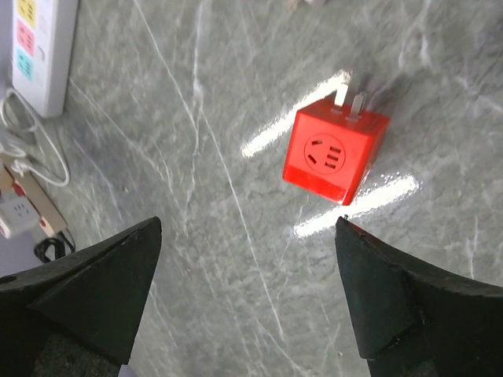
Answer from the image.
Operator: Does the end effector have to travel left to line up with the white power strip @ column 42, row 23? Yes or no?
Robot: yes
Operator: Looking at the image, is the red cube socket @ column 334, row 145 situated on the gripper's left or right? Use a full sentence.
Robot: Measured against the claw, the red cube socket @ column 334, row 145 lies right.
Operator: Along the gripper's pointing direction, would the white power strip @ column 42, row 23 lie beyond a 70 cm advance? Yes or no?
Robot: no
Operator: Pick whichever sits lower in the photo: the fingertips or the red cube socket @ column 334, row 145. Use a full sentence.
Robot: In the photo, the fingertips appear lower than the red cube socket @ column 334, row 145.
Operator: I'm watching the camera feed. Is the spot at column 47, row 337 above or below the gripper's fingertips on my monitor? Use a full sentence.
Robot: The spot at column 47, row 337 appears below the gripper's fingertips in the frame.
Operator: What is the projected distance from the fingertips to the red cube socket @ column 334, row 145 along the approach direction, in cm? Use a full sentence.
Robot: The fingertips would come level with the red cube socket @ column 334, row 145 after a forward move of 8.0 cm.
